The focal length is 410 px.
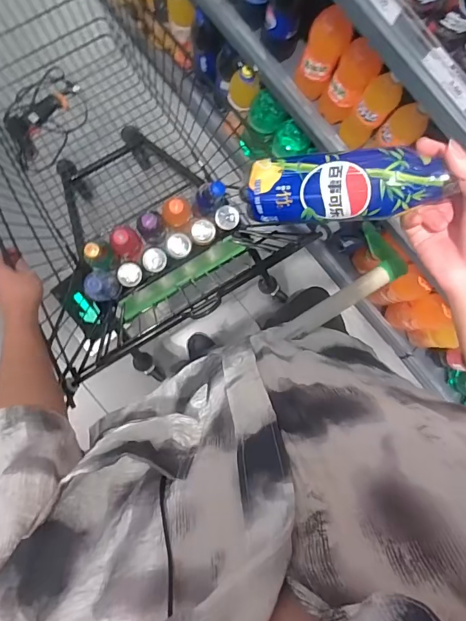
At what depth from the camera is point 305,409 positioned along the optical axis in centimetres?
30.6

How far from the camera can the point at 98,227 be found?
3.408 ft

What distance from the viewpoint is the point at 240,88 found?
1121 mm

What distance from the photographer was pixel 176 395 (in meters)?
0.466

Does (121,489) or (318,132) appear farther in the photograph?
(318,132)

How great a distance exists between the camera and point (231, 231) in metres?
0.946

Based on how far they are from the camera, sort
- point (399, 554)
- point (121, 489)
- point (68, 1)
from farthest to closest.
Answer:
point (68, 1), point (121, 489), point (399, 554)

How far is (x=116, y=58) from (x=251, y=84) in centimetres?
35.3

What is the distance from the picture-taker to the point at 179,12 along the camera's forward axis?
1.171 meters

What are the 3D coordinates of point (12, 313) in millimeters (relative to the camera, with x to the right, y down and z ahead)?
(-294, 4, 542)

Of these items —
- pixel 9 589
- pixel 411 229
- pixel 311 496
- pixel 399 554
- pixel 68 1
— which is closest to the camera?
pixel 399 554

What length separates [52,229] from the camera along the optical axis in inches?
37.74

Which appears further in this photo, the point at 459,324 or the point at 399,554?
the point at 459,324

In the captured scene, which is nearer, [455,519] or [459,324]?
[455,519]

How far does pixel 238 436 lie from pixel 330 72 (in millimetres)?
837

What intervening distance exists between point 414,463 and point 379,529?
46 millimetres

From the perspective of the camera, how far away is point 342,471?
239 millimetres

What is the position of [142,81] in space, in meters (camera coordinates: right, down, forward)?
(-0.227, -0.575, 1.009)

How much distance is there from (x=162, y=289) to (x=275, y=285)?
55.3cm

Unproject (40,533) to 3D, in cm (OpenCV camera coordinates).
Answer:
(-13.2, 15.4, 28.3)

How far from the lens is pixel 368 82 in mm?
809

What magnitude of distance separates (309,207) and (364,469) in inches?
9.40

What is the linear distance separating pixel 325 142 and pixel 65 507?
94.0cm
